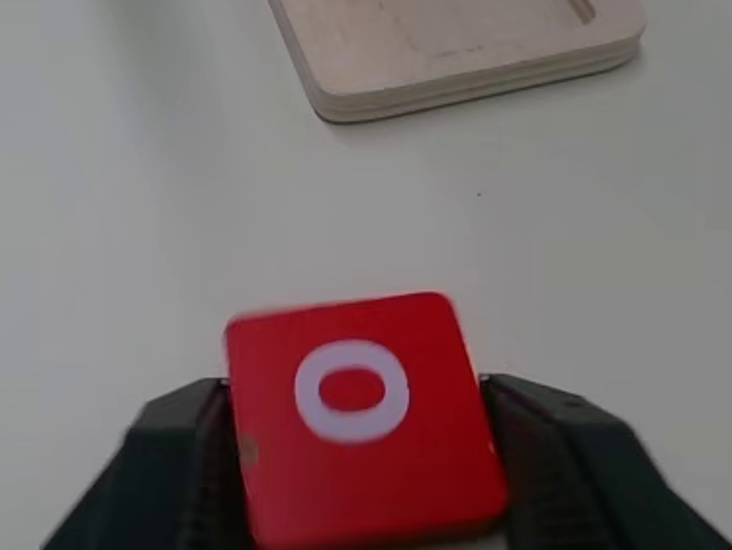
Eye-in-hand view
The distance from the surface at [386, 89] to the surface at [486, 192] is 2.3 centimeters.
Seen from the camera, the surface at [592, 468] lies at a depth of 7.2 centimeters.
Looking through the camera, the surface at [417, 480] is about 8.8 centimeters away.
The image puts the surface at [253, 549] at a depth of 9.4 centimeters.
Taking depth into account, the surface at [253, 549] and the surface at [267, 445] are 1.5 centimeters apart.
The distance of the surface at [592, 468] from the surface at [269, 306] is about 5.6 centimeters.
